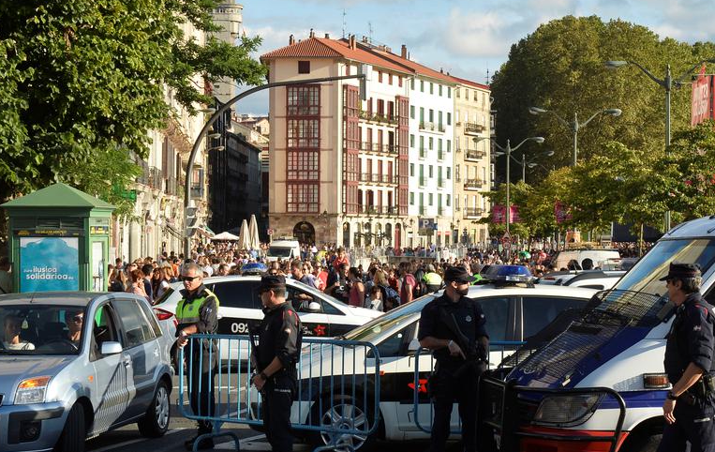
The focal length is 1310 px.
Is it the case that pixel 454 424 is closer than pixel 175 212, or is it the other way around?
pixel 454 424

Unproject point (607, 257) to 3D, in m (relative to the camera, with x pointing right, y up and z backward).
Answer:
(7.09, -0.89, -37.16)

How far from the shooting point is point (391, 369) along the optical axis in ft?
37.9

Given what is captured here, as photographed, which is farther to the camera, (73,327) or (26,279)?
(26,279)

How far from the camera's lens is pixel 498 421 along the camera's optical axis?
912cm

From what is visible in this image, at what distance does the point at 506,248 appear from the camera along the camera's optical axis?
74.9 metres

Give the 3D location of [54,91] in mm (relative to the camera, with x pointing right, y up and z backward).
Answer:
(-5962, 2646, -25927)

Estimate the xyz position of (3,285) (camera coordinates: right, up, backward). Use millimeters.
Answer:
(-5931, -997, -21938)

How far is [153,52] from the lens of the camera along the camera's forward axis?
27978 mm

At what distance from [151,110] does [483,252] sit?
45634 millimetres

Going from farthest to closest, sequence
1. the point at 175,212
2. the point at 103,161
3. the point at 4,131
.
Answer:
the point at 175,212, the point at 103,161, the point at 4,131

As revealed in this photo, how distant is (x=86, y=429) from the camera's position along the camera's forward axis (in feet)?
37.5

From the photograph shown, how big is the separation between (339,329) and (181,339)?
8.06 m

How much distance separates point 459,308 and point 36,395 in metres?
3.52

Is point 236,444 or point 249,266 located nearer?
point 236,444

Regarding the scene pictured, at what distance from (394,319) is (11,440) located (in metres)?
3.66

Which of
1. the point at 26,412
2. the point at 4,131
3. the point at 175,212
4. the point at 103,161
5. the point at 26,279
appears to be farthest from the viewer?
the point at 175,212

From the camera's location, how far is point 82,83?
1026 inches

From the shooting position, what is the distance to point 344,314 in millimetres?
21106

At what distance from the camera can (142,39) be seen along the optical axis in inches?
1080

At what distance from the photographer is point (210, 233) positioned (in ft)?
222

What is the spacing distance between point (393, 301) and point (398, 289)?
4.60ft

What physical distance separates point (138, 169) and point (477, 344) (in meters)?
24.6
